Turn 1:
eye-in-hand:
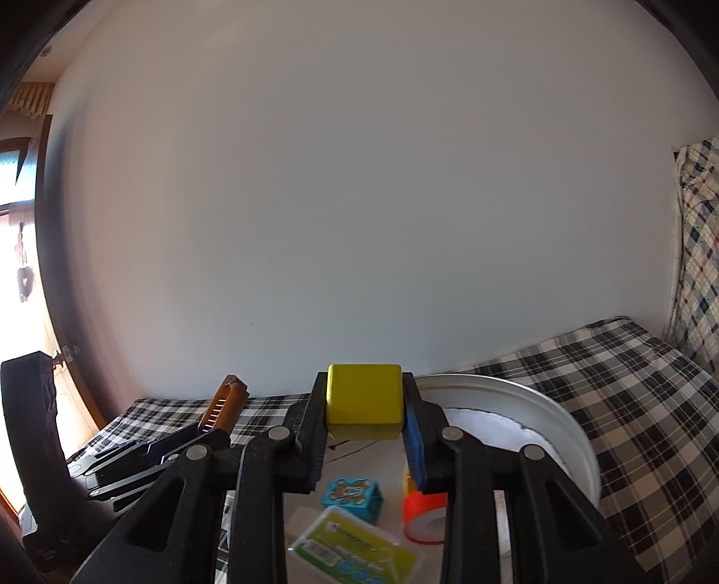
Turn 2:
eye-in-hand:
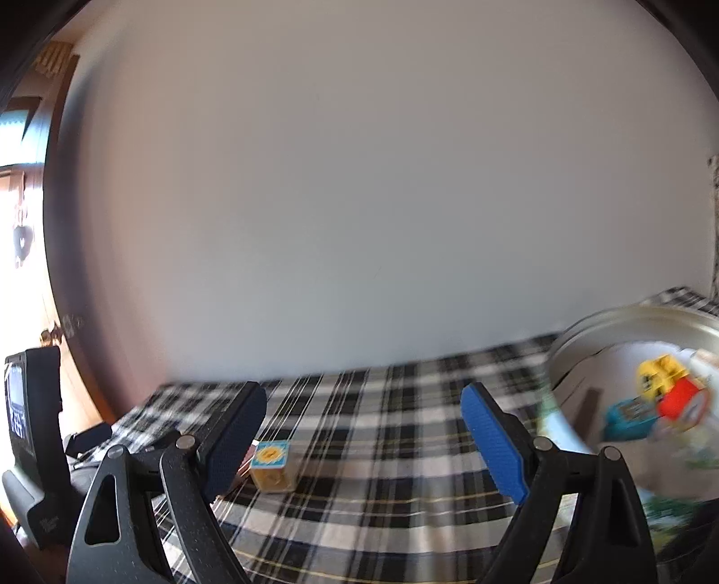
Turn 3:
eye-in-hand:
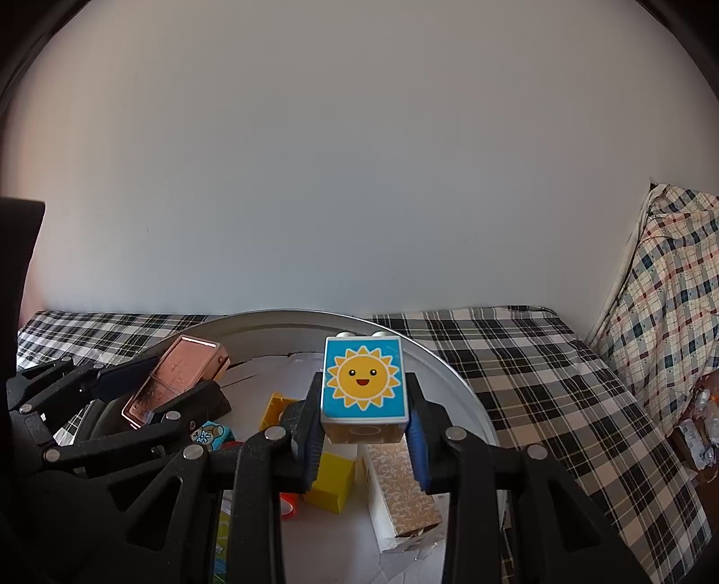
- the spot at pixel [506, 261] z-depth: 0.35 metres
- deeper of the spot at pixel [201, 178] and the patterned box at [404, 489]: The spot at pixel [201, 178]
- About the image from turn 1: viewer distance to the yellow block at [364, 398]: 0.10 metres
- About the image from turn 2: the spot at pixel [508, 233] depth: 0.31 metres
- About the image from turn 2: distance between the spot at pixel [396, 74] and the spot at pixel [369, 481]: 0.46 metres
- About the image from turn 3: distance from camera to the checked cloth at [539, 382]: 0.24 metres
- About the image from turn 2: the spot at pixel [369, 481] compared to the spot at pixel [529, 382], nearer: The spot at pixel [369, 481]
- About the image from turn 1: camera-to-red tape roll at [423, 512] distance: 0.13 metres
